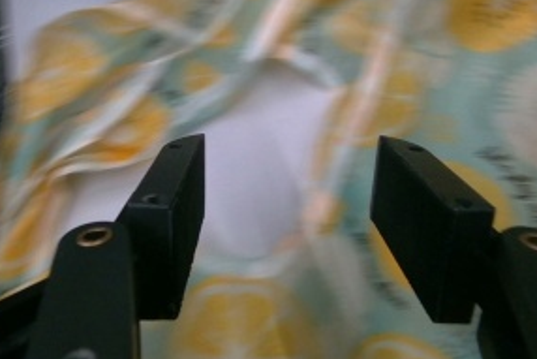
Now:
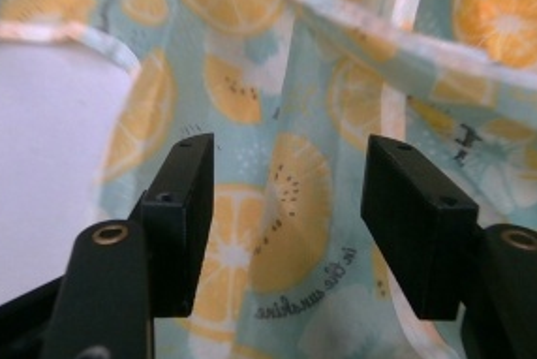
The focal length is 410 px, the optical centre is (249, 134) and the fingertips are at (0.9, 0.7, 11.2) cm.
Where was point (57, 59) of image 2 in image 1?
[263, 79]
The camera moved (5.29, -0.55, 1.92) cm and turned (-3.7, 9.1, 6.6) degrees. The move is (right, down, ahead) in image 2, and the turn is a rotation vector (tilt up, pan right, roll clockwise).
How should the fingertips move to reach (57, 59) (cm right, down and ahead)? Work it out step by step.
In image 1: (263, 79)
Lens distortion: small
With the camera's turn undone = (263, 79) rotated by (3.7, -9.1, -6.6) degrees = (189, 54)
Parallax in x = 189 - 57 = 132 px
Pixels from centre = 189 - 249 = -60 px
Depth = (focal length × move right - pixels from centre × move ahead) / parallax = (410 × 5.29 - (-60) × 1.92) / 132 = (2168.9 - (-115.2)) / 132 = 2284.1 / 132 = 17.3 cm
Right of the camera = (x - centre x) × depth / focal length = (57 - 249) × 17.3 / 410 = -8.1 cm
Down from the camera = (y - centre y) × depth / focal length = (59 - 134) × 17.3 / 410 = -3.2 cm
Offset = (right, down, depth) - fingertips = (-8.1, -3.2, 17.3) - (0.9, 0.7, 11.2) = (-9.0, -3.9, 6.1) cm
If I closed now, would that point be between the fingertips? no
